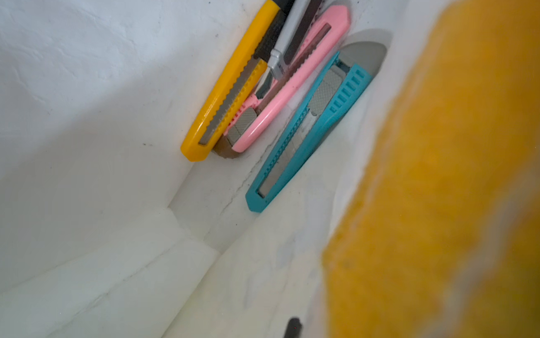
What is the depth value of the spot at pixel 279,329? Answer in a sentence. Looking through the camera, the spot at pixel 279,329 is about 182 mm away.
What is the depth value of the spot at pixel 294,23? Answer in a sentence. Looking through the camera, the spot at pixel 294,23 is about 238 mm away.
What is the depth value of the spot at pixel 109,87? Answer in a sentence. Looking through the camera, the spot at pixel 109,87 is about 207 mm away.
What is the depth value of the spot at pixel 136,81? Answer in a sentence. Looking through the camera, the spot at pixel 136,81 is about 216 mm away.
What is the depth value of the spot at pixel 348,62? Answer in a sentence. Looking through the camera, the spot at pixel 348,62 is about 218 mm away.
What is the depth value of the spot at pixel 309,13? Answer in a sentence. Looking through the camera, the spot at pixel 309,13 is about 236 mm away.
